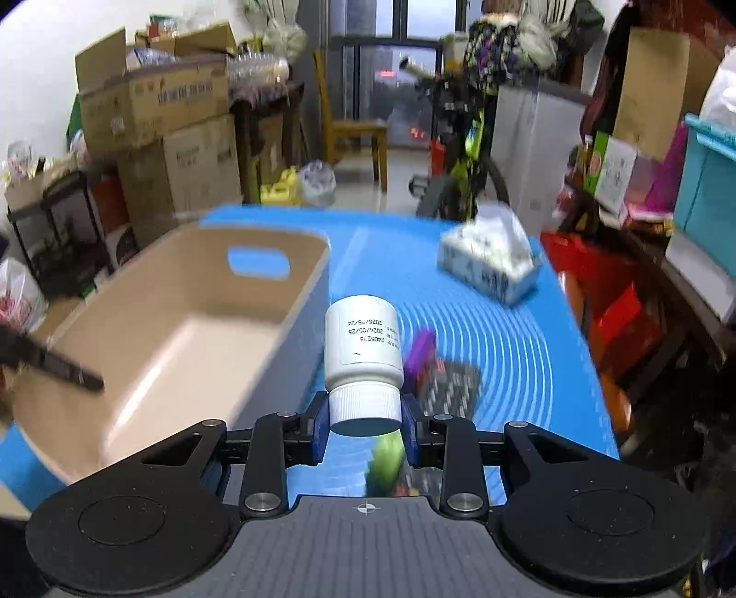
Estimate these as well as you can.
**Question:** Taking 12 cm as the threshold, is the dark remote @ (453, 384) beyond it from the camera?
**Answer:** Yes.

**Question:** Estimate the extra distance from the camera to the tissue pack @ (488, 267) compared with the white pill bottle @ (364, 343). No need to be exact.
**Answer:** 30 cm.

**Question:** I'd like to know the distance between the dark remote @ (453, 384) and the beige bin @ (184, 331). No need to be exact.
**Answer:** 32 cm.

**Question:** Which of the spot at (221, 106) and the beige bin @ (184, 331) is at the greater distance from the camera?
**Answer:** The spot at (221, 106).

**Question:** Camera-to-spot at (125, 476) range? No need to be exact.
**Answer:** 6 cm.

